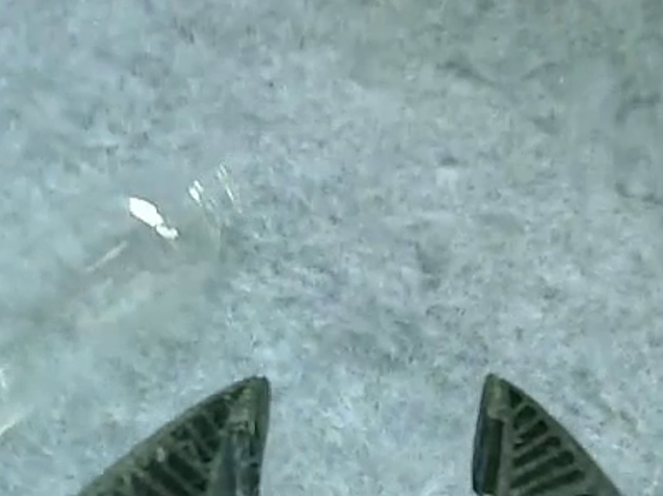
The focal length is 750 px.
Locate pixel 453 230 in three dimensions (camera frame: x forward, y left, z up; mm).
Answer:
(227, -37, 5)

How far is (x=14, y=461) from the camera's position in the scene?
23.2cm

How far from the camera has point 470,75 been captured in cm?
23.5

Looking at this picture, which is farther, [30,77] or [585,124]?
[30,77]

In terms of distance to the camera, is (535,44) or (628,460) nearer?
(628,460)

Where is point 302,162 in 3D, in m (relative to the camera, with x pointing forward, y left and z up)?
(0.237, 0.009, 0.027)

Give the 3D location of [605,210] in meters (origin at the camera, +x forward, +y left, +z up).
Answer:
(0.222, -0.081, 0.011)

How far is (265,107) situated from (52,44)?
7.7cm

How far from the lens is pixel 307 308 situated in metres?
0.23

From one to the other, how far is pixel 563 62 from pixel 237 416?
0.559ft

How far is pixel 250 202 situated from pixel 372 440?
0.08 m

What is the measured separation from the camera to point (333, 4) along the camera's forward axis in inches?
9.62

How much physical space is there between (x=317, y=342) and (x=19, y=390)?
0.10 m

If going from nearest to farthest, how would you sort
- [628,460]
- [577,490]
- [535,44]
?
[577,490] < [628,460] < [535,44]

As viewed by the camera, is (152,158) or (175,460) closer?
(175,460)

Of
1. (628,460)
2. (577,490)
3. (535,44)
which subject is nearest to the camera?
(577,490)

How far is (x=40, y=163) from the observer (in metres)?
0.25

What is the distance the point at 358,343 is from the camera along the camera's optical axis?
225 millimetres

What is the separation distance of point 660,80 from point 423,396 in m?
0.12

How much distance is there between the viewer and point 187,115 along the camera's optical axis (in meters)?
0.24

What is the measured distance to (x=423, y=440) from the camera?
218 mm

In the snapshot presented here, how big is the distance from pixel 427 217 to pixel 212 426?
0.13 m

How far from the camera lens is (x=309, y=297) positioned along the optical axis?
0.751ft
